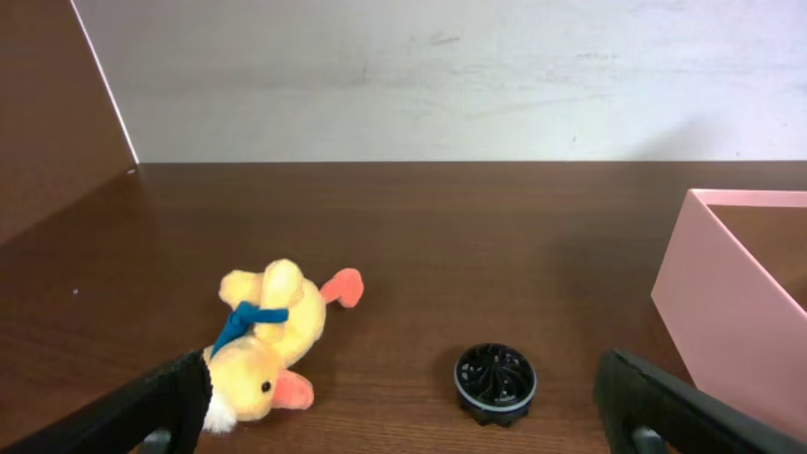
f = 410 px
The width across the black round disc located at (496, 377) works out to 51 millimetres.
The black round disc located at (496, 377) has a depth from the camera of 264 millimetres.
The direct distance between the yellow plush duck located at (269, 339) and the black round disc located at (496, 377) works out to 150 millimetres.
